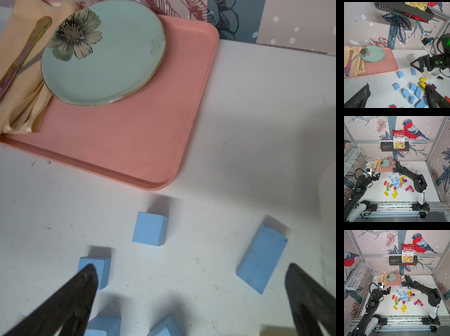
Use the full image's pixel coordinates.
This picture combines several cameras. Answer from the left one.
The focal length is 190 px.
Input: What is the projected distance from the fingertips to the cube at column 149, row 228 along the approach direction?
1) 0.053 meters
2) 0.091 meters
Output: 2) 0.091 meters
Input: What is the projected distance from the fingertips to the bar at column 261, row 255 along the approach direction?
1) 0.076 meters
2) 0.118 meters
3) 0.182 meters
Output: 1) 0.076 meters
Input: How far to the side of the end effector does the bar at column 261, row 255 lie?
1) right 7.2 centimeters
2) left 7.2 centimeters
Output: 1) right 7.2 centimeters
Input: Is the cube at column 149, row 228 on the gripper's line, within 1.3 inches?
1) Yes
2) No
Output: 2) No
